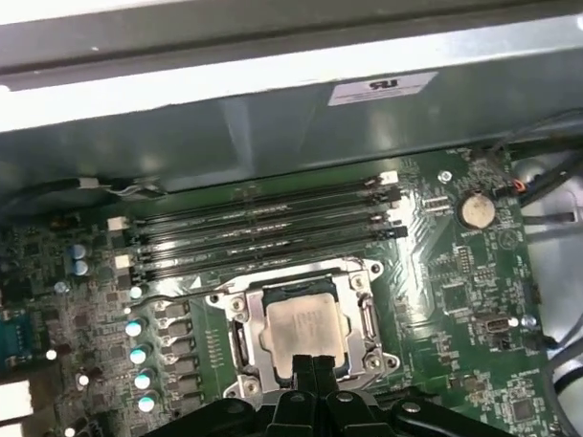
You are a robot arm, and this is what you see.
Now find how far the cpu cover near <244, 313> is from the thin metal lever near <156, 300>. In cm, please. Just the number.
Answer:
5.0
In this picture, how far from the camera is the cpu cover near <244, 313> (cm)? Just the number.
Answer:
21.1
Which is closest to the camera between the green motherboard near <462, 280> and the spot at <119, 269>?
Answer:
spot at <119, 269>
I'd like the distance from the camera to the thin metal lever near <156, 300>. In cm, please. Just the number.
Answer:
21.1
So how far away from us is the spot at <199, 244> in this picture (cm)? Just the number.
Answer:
21.3
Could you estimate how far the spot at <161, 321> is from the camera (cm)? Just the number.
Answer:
21.0
